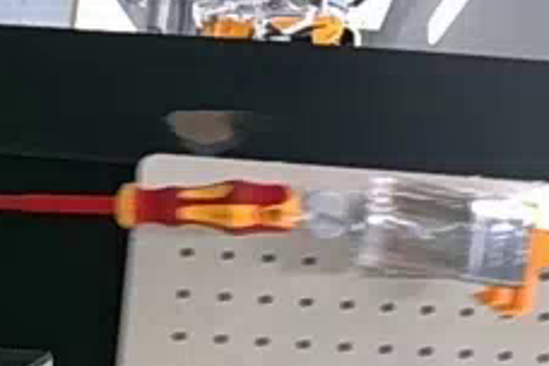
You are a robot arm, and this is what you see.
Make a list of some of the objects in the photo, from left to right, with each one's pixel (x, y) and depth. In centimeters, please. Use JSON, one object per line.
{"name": "yellow plastic part", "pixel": [126, 201], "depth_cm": 29.3}
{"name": "clear plastic package", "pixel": [398, 227], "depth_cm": 28.7}

